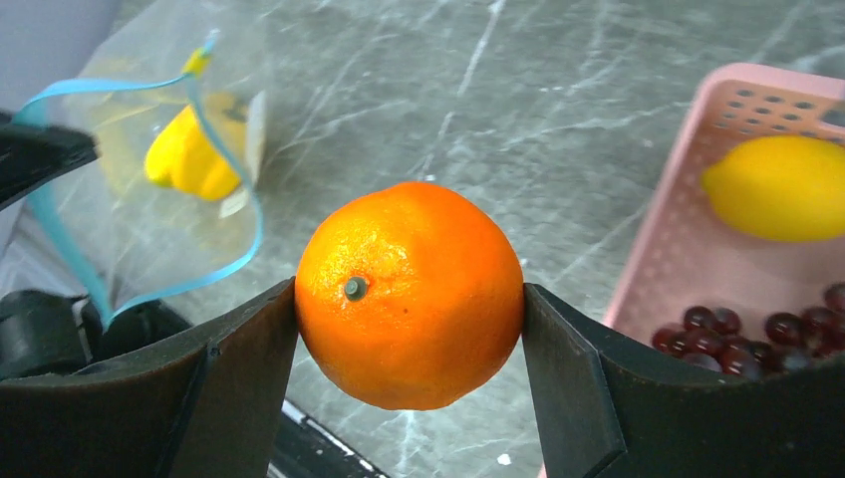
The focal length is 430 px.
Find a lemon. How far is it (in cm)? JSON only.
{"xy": [777, 189], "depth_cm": 24.9}
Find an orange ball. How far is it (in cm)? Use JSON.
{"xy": [409, 294], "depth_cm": 11.5}
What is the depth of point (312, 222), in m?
0.43
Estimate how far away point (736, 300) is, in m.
0.30
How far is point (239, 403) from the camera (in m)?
0.10
